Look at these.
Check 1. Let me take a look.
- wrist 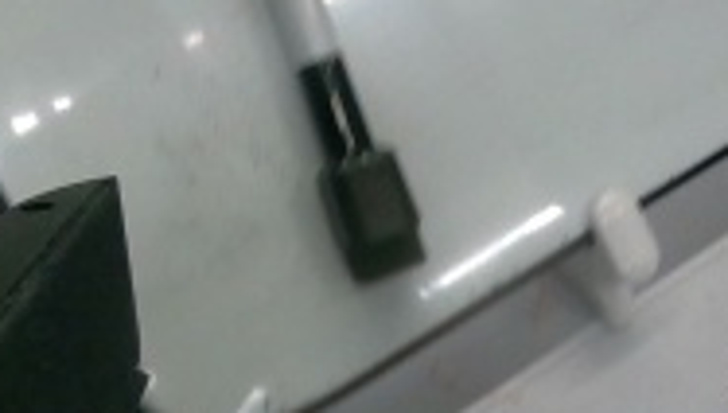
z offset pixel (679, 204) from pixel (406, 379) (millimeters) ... 33
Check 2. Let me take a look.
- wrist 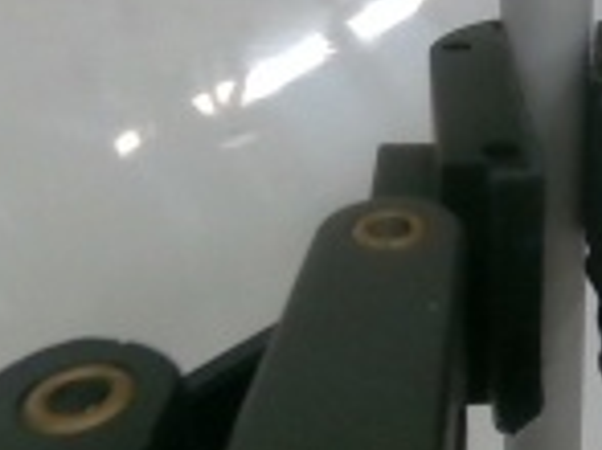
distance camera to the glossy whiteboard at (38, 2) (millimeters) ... 185
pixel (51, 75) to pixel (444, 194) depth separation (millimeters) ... 97
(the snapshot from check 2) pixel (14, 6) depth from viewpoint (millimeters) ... 183
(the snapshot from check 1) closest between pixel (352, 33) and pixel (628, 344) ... pixel (352, 33)
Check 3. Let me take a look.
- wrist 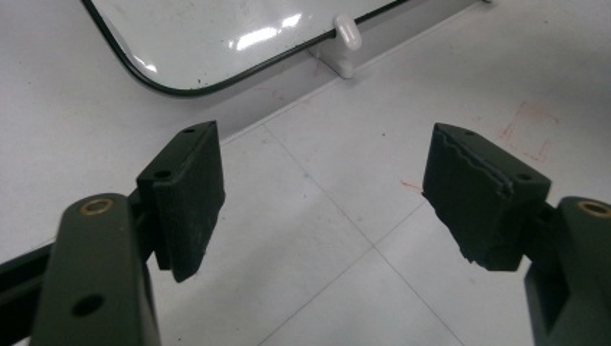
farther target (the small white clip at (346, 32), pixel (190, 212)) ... small white clip at (346, 32)
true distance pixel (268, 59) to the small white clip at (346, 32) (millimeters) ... 51
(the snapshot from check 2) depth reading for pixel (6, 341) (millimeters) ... 175
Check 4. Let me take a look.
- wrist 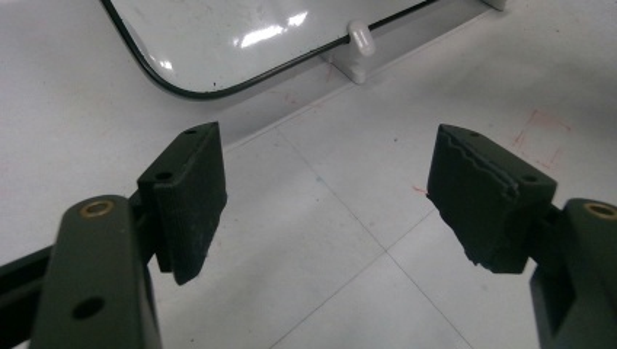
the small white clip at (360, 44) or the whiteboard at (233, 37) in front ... whiteboard
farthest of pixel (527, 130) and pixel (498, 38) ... pixel (498, 38)
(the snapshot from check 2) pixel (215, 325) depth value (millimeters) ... 186
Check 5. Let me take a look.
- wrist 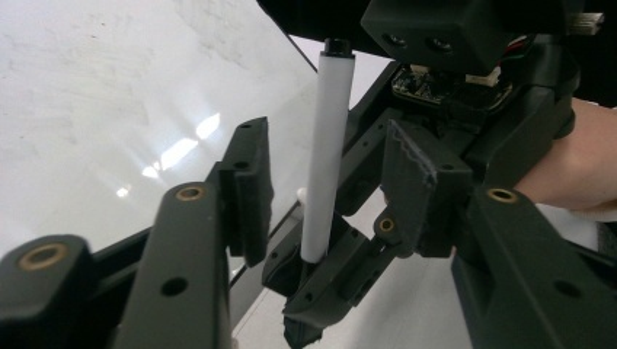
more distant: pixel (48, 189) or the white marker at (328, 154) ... pixel (48, 189)
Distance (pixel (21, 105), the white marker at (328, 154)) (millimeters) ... 181
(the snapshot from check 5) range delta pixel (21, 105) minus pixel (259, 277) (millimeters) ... -68
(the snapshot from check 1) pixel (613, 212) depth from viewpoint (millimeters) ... 198
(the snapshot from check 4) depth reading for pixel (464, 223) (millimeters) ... 92
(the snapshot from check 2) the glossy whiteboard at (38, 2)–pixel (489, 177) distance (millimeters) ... 128
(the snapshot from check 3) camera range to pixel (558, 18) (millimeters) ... 268
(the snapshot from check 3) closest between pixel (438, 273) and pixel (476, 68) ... pixel (438, 273)
